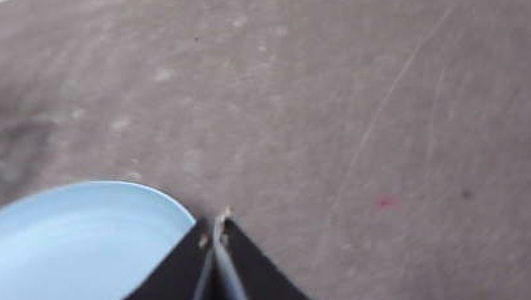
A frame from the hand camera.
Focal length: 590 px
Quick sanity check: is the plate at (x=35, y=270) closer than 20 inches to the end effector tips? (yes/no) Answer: yes
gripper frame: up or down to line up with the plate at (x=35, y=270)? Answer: down
